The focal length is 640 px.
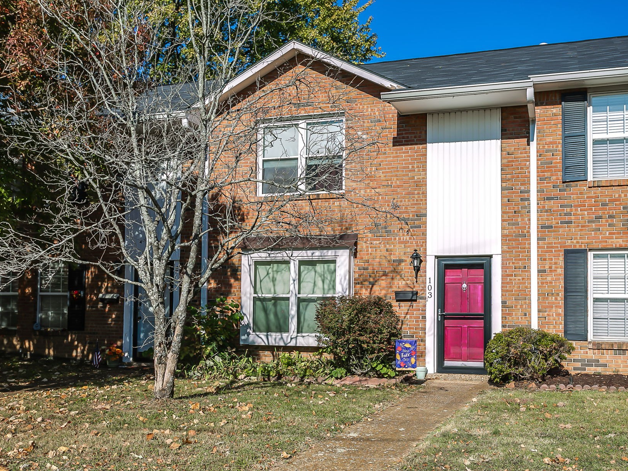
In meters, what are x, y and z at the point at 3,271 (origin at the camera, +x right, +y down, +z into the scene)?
(-4.34, 0.51, 8.98)

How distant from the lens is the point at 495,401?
345 inches

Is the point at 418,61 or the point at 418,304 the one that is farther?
the point at 418,61

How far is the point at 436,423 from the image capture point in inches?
304

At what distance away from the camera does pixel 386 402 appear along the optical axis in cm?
917

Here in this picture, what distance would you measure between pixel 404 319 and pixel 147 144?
5580 millimetres

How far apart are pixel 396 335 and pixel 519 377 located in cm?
236

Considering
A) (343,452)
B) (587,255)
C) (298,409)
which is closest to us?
(343,452)

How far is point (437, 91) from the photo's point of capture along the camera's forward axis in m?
11.4

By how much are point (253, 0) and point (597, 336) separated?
323 inches

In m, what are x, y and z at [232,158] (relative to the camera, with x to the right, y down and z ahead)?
(-1.60, -1.52, 12.65)

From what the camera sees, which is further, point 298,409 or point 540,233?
point 540,233

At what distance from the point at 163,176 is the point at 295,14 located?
49.8 ft

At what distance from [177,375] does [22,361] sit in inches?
169

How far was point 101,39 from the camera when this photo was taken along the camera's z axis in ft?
39.4

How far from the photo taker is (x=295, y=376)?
1129cm

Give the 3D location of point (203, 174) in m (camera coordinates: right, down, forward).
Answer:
(-1.59, -0.88, 9.21)

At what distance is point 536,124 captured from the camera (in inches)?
449

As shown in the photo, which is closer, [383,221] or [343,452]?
[343,452]

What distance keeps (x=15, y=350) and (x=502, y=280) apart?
1130cm

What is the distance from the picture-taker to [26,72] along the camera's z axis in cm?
1024

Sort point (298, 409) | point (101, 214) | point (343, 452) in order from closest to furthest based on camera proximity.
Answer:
point (343, 452) < point (298, 409) < point (101, 214)

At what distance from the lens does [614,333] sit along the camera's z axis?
35.4 ft
